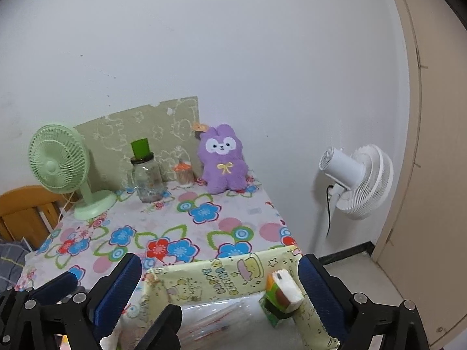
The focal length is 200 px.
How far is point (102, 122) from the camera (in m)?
0.576
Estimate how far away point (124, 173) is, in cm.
68.0
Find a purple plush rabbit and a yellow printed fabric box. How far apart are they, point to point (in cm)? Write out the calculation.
Purple plush rabbit: pixel (223, 159), depth ≈ 56.9 cm
Yellow printed fabric box: pixel (221, 279), depth ≈ 24.7 cm
Difference in the image plane ≈ 22.0 cm
Depth difference = 56.9 − 24.7 = 32.2 cm
Straight-line distance = √(difference in the image plane² + depth difference²) = √(22.0² + 32.2²) = 39.0 cm
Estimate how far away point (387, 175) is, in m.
0.466
